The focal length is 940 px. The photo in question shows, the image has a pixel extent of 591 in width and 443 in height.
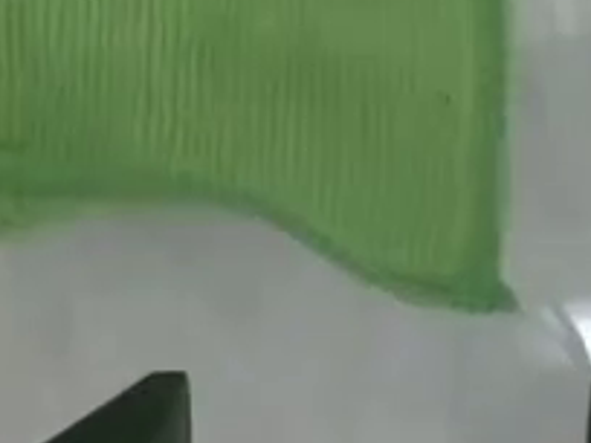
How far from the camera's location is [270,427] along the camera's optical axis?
0.205m

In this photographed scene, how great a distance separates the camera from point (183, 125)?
0.158 meters

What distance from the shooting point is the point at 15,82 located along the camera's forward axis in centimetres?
15.5

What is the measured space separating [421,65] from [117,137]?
2.05 inches

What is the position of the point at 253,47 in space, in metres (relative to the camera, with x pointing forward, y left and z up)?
(0.155, 0.007, 0.028)

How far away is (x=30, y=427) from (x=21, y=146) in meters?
0.075

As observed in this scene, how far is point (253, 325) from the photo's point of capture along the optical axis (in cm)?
20.0

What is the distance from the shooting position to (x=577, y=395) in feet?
0.657

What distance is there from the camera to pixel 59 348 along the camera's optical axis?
0.665 feet

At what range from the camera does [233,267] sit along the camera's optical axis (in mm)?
197

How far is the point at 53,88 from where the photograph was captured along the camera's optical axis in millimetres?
155

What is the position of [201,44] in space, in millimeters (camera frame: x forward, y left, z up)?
(154, 15, 29)

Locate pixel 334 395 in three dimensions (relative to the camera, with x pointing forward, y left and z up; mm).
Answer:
(203, -9, -38)

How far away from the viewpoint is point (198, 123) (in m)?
0.158

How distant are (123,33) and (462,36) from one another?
0.055 m
